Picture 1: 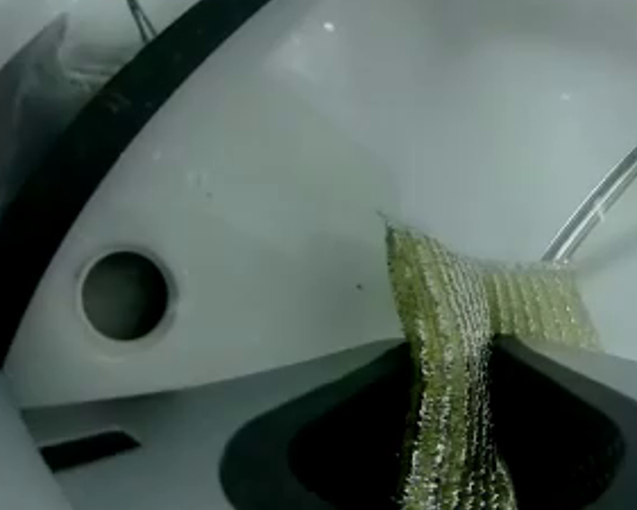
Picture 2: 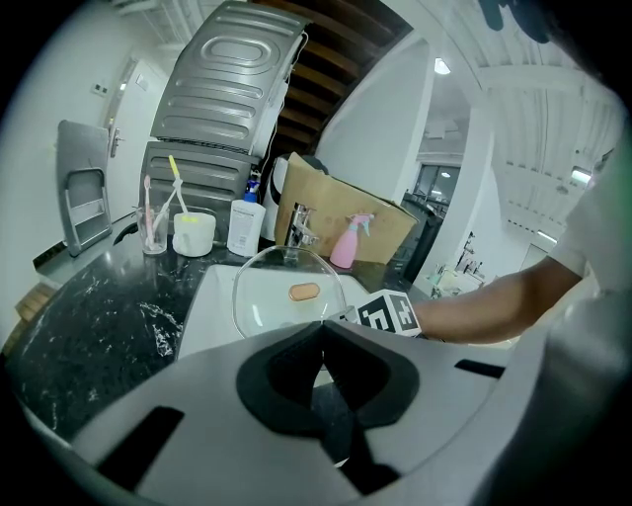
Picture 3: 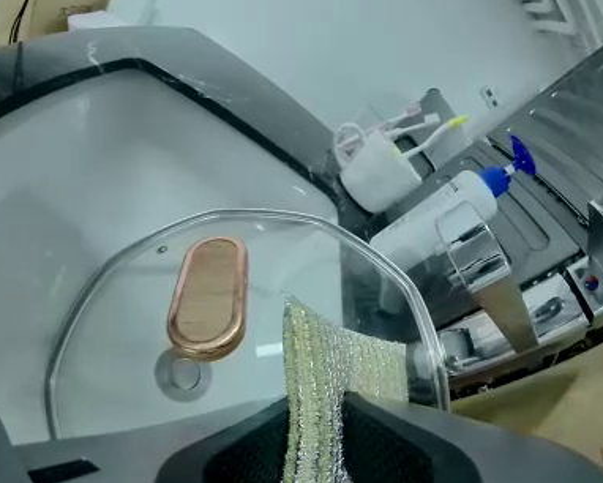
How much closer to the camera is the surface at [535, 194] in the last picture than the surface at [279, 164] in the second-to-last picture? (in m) 0.862 meters
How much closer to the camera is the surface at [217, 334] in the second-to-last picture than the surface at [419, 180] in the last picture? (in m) 0.077 meters
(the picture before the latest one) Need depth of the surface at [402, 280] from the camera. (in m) approximately 0.616 meters
